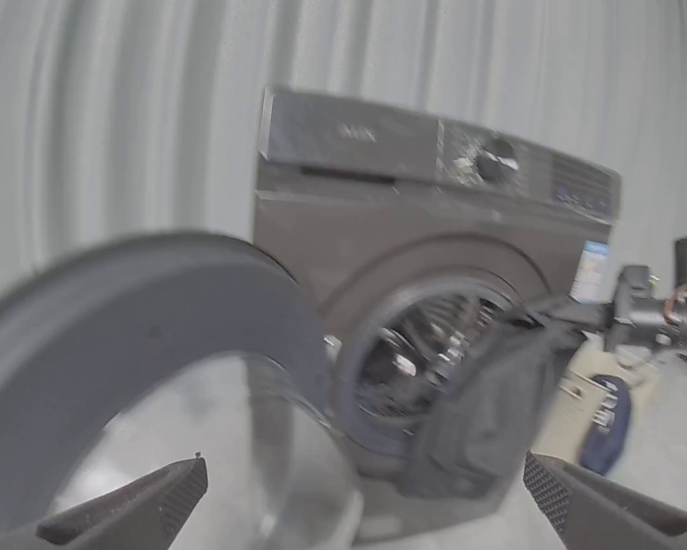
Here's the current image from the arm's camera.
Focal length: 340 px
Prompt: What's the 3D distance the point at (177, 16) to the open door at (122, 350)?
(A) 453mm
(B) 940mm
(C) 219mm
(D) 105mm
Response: B

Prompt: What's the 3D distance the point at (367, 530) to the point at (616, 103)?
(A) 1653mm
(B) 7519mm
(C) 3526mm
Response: A

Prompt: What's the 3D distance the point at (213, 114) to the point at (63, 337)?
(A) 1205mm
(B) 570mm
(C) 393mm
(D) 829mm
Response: D

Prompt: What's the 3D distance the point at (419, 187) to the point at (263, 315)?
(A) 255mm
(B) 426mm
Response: A

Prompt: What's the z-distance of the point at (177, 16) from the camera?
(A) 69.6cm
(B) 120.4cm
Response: A

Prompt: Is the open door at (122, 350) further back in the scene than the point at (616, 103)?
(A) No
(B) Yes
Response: A

